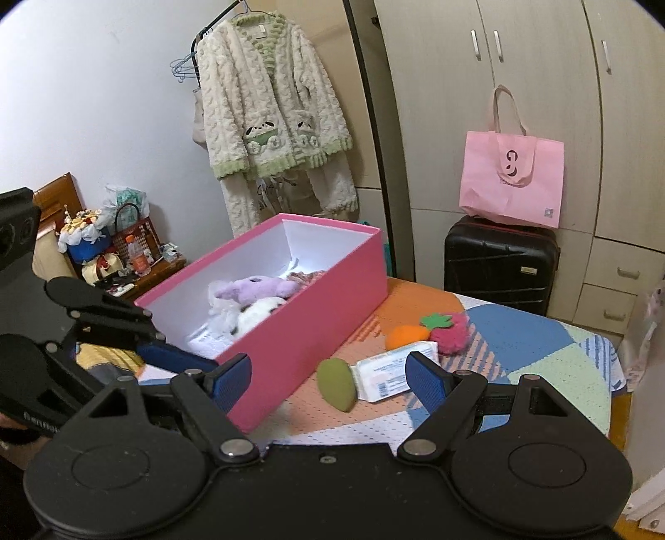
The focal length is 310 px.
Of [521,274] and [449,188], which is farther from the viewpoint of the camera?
[449,188]

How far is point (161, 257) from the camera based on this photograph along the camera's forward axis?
119.8 centimetres

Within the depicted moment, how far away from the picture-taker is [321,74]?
3.233 ft

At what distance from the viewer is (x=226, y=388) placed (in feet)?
0.362

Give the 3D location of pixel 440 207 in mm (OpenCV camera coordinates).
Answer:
(411, -296, 1049)

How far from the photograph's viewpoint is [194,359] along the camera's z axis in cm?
18.9

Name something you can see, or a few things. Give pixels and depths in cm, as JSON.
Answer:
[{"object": "fluffy cardigan", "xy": [270, 104], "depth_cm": 93.7}, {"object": "green sponge", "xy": [336, 384], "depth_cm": 30.9}, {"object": "cluttered nightstand", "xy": [124, 258], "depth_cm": 113.2}]

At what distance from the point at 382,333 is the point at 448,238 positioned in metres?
0.612

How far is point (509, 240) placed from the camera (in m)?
0.769

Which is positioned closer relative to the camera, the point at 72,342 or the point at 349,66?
the point at 72,342

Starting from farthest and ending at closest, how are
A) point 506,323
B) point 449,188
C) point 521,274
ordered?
1. point 449,188
2. point 521,274
3. point 506,323

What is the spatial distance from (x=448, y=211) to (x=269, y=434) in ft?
3.248

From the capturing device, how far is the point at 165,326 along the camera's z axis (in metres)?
0.401

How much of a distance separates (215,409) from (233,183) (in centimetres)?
108.3

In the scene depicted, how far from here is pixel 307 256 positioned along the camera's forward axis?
53.2cm

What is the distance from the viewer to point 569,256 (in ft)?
2.705

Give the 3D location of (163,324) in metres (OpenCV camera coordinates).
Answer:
(-0.235, 0.051, 0.399)

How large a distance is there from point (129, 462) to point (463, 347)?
1.100 feet
